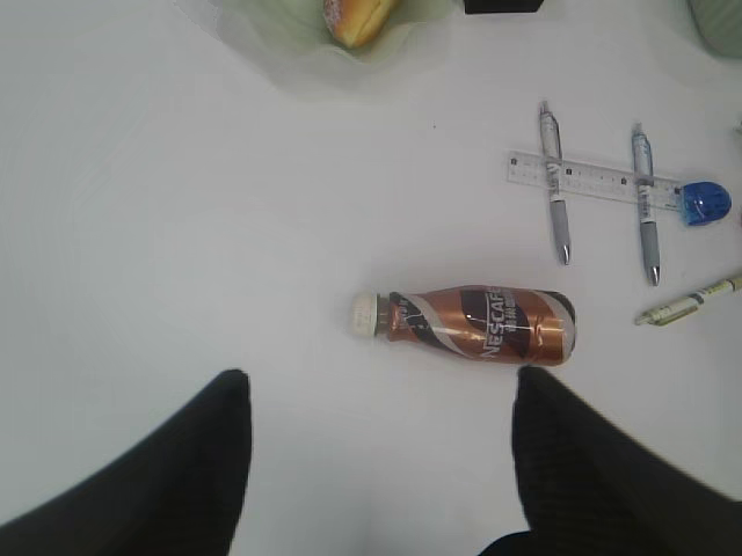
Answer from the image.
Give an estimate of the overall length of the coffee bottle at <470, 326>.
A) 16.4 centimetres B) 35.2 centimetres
A
